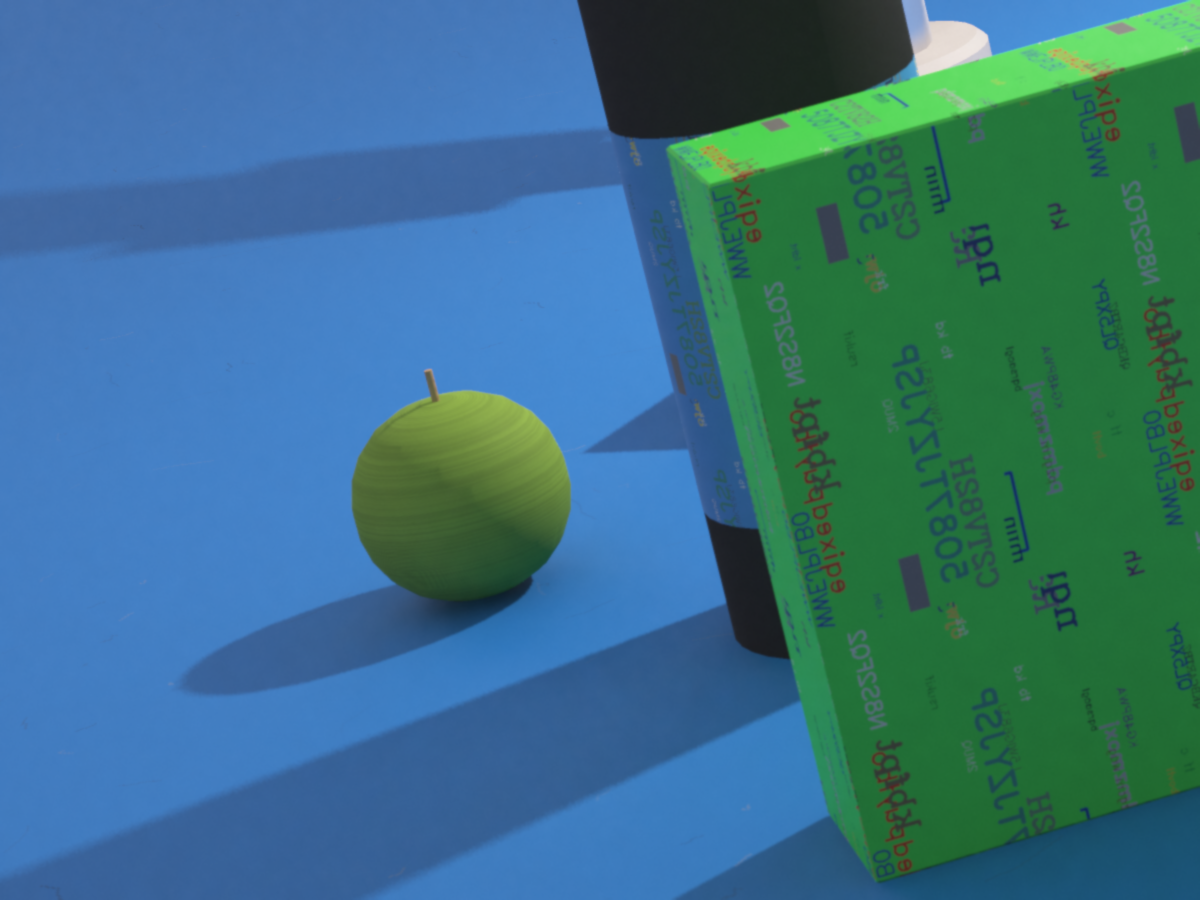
Is the surface at (951, 828) in front of the surface at (140, 562), as seen from the camera? Return a boolean.
=> true
Camera-to-surface at (1175, 772) range? No need to be exact.
=> 3 feet
please estimate depth for the surface at (23, 225)
No need to be exact.
=> 7 feet
The surface at (913, 39) is how far from the camera? No need to be exact.
=> 6 feet
How far away from the viewer does the surface at (865, 722) sit? No need to be exact.
=> 3 feet
Estimate the camera's range to the surface at (183, 261). No need to be exact.
=> 6 feet
